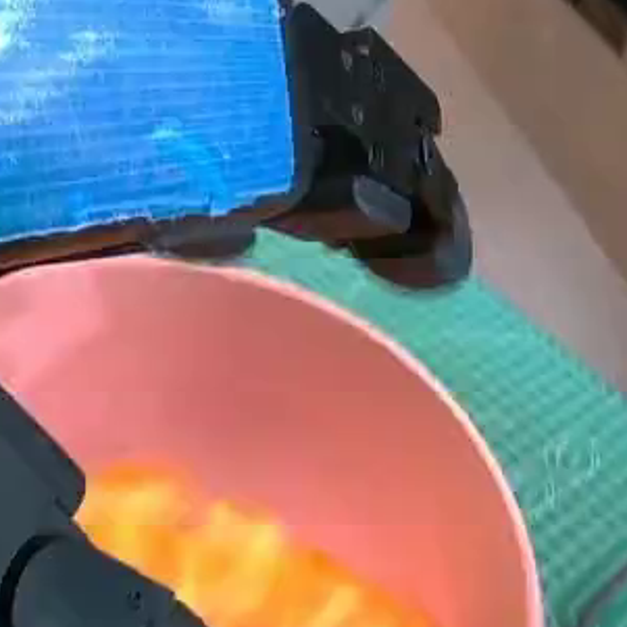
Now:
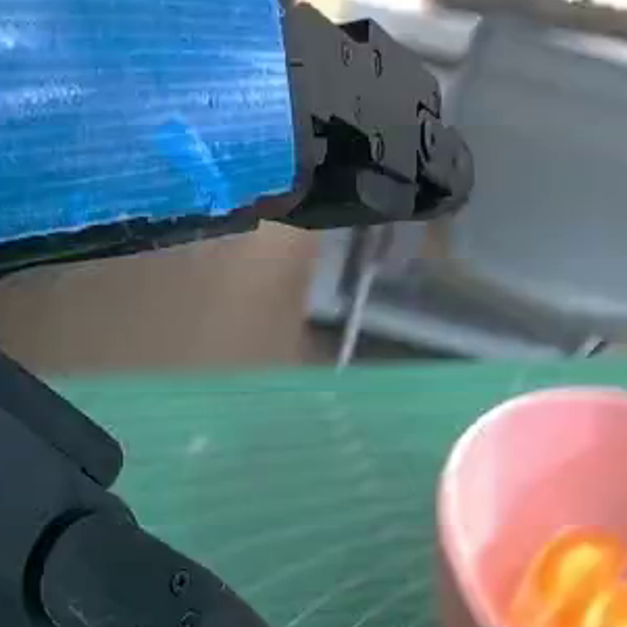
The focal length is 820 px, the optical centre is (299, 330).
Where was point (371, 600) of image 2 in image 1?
out of view
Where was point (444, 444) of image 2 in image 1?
out of view
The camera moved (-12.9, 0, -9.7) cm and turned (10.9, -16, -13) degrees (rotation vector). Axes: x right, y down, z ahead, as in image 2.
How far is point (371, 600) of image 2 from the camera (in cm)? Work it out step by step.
Same point in image 1: out of view, so can't triangulate
Estimated depth ~ 36.4 cm
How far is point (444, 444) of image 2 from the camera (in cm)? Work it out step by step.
Same point in image 1: out of view, so can't triangulate
Estimated depth ~ 46.0 cm
